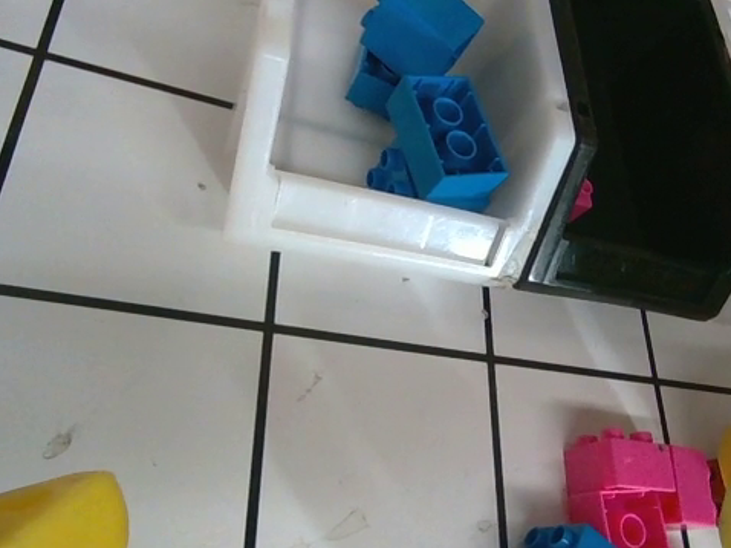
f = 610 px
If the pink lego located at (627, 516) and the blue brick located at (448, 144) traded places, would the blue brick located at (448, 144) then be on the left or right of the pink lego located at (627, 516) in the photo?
Right
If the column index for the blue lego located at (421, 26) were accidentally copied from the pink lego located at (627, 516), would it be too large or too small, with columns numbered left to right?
Too large
